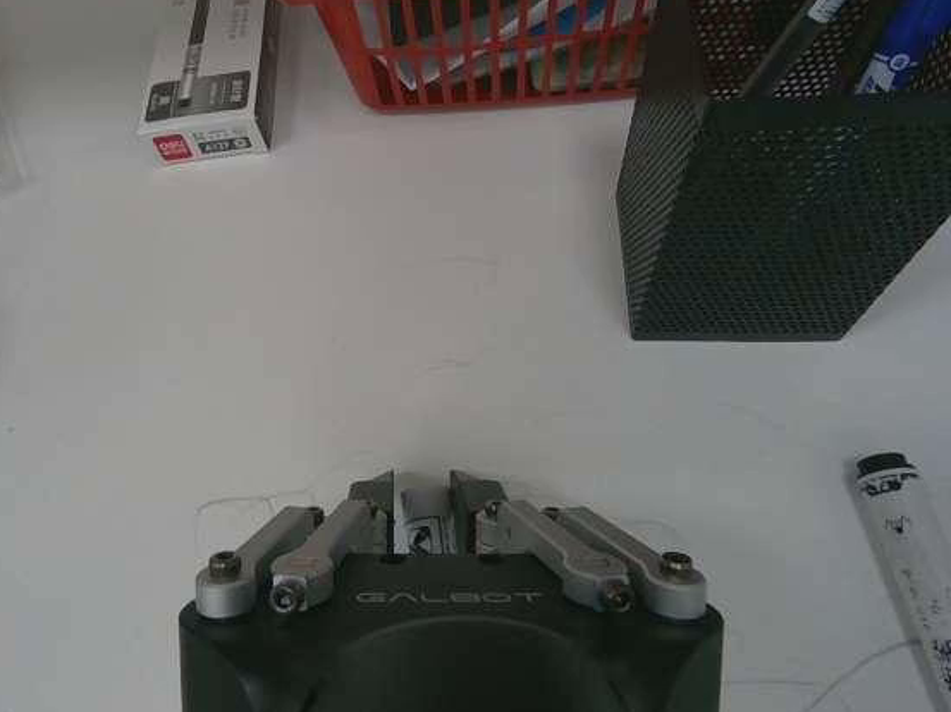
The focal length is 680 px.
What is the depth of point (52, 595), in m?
0.229
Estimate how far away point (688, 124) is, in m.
0.167
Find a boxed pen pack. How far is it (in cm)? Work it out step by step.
Position in the image: (212, 62)
Edge pixels: (157, 42), (275, 47)
Span in pixels = sqrt((275 - 157)^2 + (47 - 42)^2) = 118 px
Actual span ≈ 5.9 cm
Depth = focal length * actual span / span in pixels = 680 * 5.9 / 118 = 34.0 cm
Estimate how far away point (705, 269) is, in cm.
20.4
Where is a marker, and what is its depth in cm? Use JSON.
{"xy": [917, 552], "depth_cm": 18.6}
